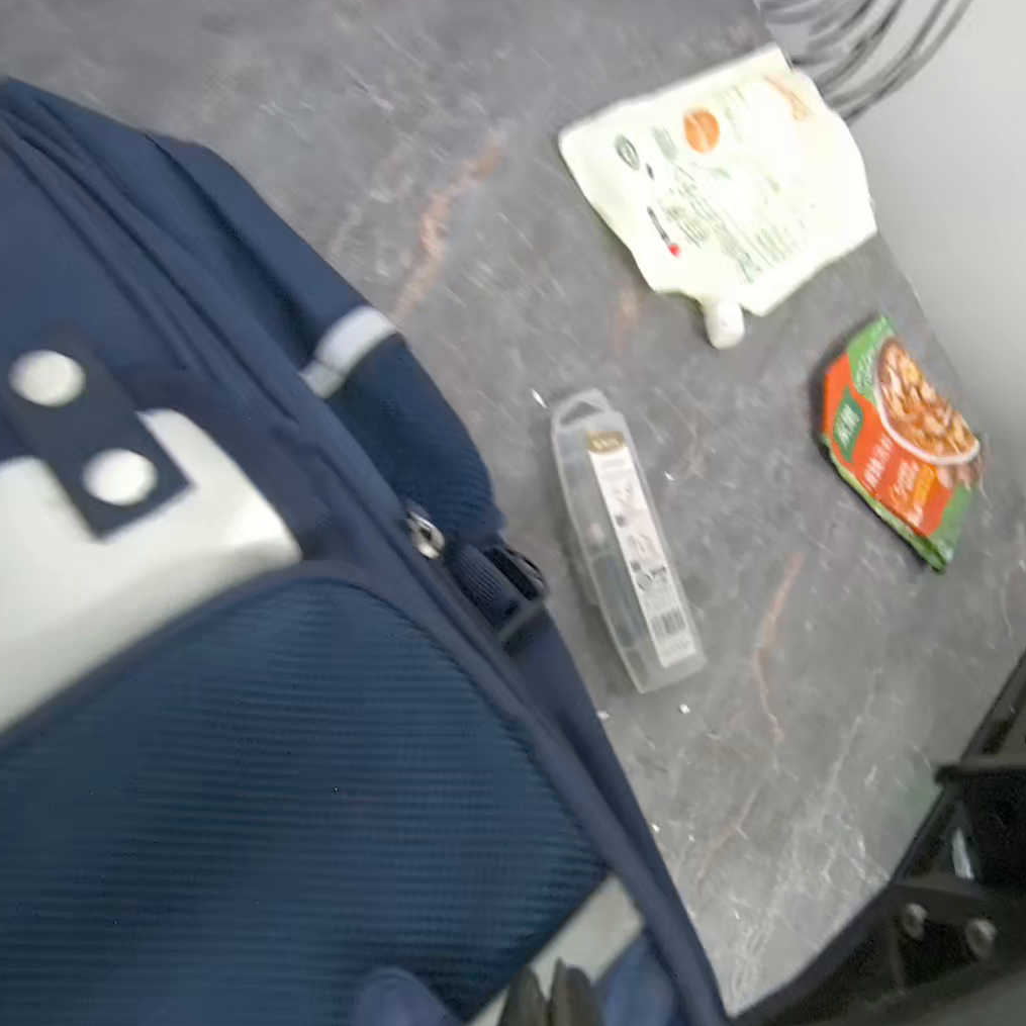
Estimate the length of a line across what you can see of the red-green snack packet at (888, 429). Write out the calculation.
True size ≈ 13.4 cm
Endpoints: (836, 360), (961, 524)
Size in the image = √((961 − 836)² + (524 − 360)²) = 206 px
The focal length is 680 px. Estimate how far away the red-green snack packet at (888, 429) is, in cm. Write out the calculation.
Depth = focal length × true size / size in the image = 680 × 13.4 / 206 = 44.2 cm
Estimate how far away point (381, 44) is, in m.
0.335
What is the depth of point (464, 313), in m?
0.329
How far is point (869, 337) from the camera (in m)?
0.460
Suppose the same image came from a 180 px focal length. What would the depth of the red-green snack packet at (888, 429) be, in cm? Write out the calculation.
Depth = focal length × true size / size in the image = 180 × 13.4 / 206 = 11.7 cm
